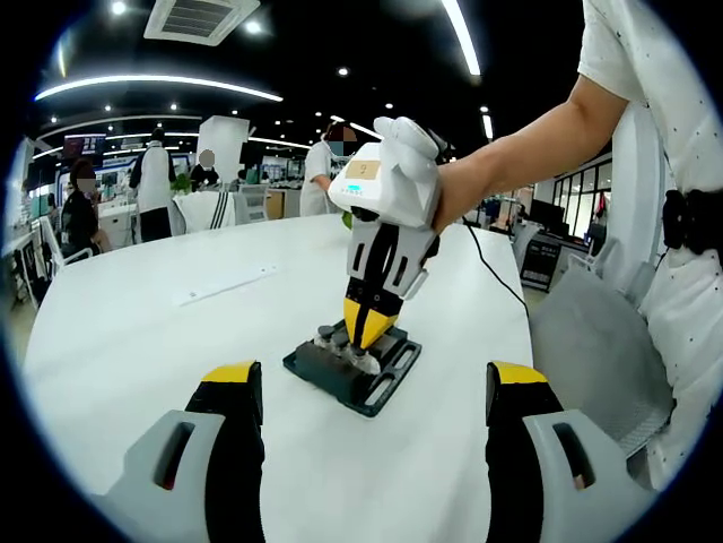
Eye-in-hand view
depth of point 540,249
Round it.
100 in or so.
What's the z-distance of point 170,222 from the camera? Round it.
31 in, roughly.
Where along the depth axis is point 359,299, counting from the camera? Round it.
Roughly 9 in.
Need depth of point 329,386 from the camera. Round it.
Somewhere near 9 in.
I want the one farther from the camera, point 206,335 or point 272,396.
Point 206,335 is the more distant one.
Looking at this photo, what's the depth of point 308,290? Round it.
20 in.
